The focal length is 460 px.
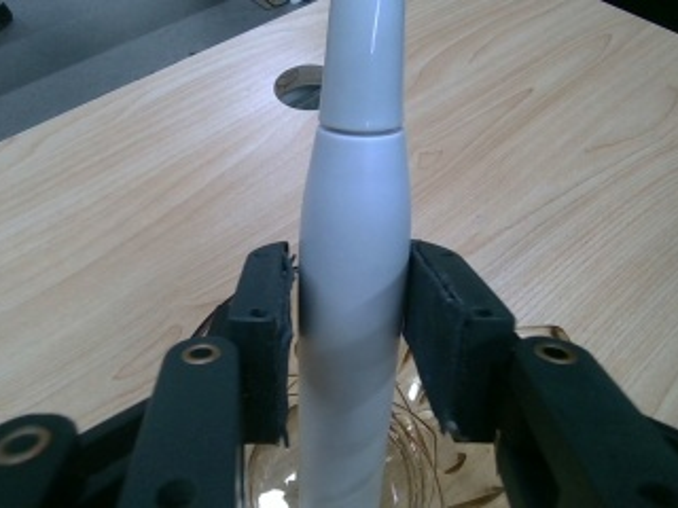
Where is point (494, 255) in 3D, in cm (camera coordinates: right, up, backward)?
(7.9, -0.1, -24.4)

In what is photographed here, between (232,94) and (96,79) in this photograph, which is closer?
(232,94)

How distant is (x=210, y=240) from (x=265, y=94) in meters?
0.123

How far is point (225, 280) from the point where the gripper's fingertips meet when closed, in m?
0.128

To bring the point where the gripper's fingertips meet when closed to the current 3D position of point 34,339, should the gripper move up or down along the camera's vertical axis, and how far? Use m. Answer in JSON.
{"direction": "down", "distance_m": 0.033}

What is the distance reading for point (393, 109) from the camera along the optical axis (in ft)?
0.270

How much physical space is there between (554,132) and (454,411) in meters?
0.268

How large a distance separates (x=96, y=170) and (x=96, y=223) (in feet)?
0.136

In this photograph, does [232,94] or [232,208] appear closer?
[232,208]

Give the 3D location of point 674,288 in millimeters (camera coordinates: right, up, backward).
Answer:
(164, -17, -238)

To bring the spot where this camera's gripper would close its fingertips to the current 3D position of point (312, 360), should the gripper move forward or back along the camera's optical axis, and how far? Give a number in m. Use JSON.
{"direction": "back", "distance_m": 0.021}

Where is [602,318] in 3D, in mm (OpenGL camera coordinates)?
(124, -31, -227)

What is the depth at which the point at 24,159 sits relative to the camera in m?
0.269

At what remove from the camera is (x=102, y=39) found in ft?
4.519

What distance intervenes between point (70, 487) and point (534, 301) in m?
0.217

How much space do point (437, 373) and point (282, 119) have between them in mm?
246

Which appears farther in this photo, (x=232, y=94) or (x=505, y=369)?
(x=232, y=94)

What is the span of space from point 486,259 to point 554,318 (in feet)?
0.137

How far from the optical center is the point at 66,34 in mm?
1387

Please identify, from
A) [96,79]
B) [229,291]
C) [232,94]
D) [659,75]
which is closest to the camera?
[229,291]

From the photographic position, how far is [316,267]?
8.8cm

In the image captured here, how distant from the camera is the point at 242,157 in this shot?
0.904 feet

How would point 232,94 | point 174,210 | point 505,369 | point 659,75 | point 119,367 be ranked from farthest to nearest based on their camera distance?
point 659,75 > point 232,94 > point 174,210 > point 119,367 > point 505,369

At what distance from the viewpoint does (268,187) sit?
0.264 meters

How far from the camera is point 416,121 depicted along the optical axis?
0.978 feet

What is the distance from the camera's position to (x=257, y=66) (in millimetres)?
326

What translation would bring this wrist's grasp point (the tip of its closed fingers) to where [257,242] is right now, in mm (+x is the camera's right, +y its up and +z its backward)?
(-44, 14, -128)
